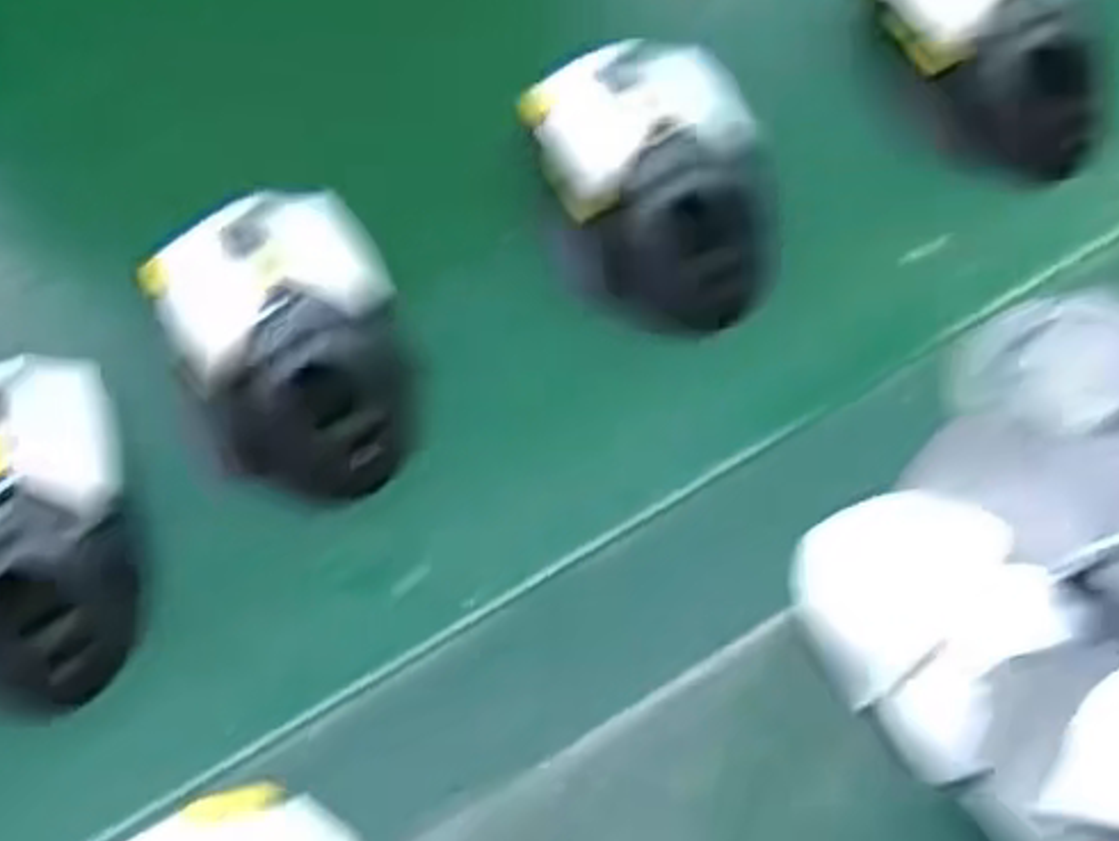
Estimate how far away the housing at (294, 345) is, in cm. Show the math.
Endpoints: (225, 204), (370, 494)
Actual size ~ 10.8 cm
Size in the image = sqrt((370 - 225)**2 + (494 - 204)**2) = 324 px
Focal length ~ 1510 px
Depth = focal length * actual size / size in the image = 1510 * 10.8 / 324 = 50.3 cm
